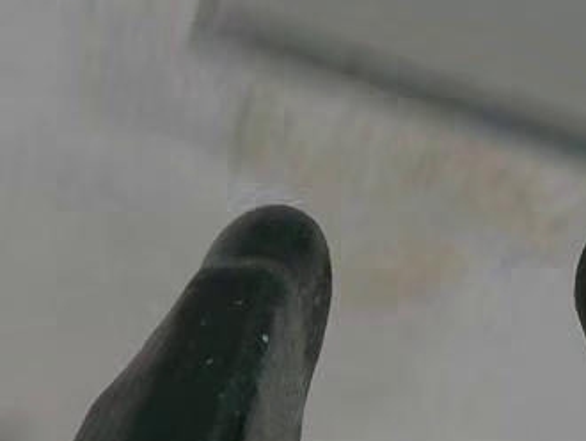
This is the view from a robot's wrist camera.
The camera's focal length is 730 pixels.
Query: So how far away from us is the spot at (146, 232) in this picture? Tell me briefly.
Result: The spot at (146, 232) appears at a camera distance of 0.155 meters.
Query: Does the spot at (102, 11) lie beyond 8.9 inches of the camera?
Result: no
